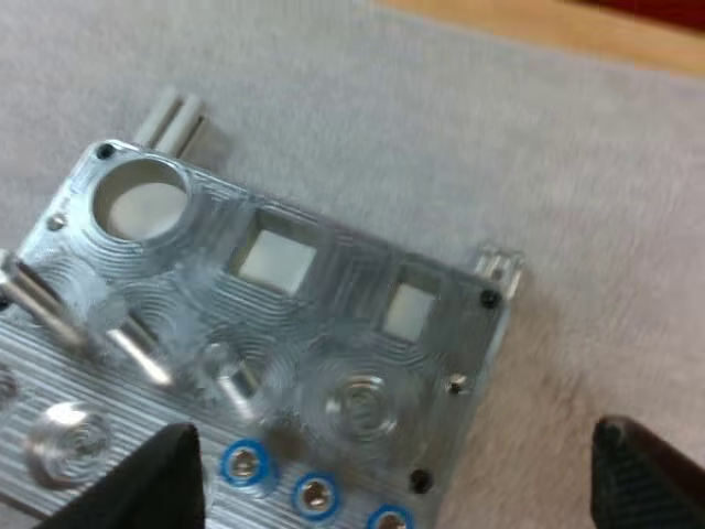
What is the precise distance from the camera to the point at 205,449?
304 millimetres

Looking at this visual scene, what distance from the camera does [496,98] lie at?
0.44 metres

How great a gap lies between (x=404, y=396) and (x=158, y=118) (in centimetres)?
23.0

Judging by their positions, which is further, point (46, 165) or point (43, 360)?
point (46, 165)

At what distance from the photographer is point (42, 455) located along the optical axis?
0.30 metres

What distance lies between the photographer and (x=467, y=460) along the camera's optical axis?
353 mm

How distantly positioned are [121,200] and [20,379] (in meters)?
0.10

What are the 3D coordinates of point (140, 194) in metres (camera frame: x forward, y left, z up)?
(0.357, 0.117, 0.043)

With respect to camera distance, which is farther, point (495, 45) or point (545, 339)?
point (495, 45)

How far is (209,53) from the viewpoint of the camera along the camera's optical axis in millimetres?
450

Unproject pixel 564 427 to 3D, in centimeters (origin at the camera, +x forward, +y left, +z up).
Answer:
(36.1, -10.9, -8.1)

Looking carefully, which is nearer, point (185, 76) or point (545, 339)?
point (545, 339)

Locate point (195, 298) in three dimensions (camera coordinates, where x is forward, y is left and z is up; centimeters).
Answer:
(33.1, 8.1, -1.1)

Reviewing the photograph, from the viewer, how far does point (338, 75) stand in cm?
44.3

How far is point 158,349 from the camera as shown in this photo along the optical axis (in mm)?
321

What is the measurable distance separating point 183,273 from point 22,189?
0.494 feet

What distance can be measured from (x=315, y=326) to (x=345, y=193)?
11.4cm

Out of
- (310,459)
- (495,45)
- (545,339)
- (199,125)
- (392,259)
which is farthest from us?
(495,45)

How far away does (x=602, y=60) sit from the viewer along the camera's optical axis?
0.45 meters

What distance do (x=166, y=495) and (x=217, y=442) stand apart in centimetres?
22.1

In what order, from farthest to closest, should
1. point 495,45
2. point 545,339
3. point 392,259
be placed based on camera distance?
point 495,45
point 545,339
point 392,259

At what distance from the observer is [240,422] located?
30.9 cm

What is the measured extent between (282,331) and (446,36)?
24.7 cm
